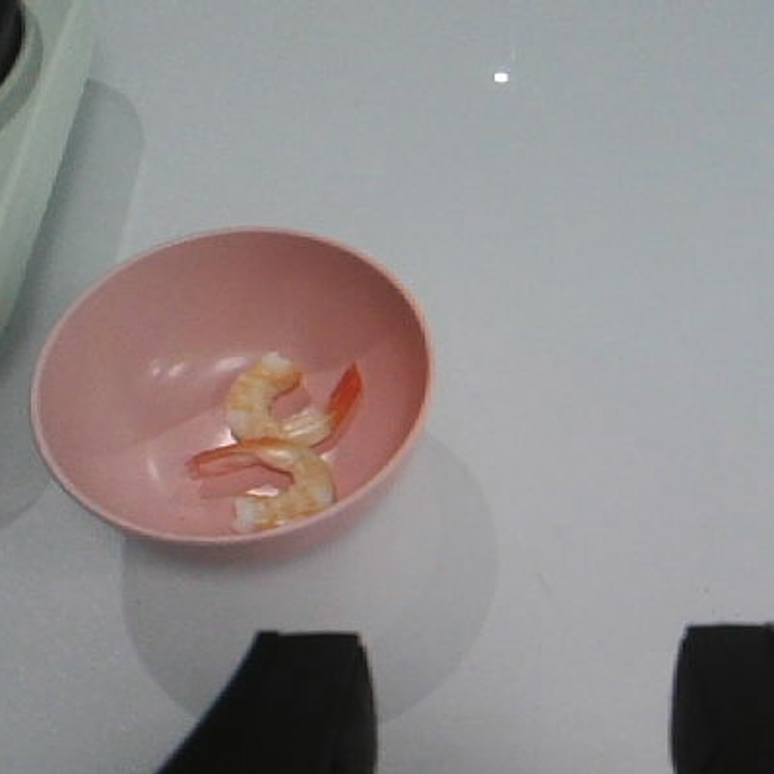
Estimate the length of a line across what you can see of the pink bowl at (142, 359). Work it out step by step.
Actual size: about 13.1 cm
Opposite edges: (32, 388), (429, 388)
Apparent size = 429 - 32 = 397 px
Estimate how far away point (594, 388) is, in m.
0.40
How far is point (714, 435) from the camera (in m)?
0.39
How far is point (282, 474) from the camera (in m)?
0.36
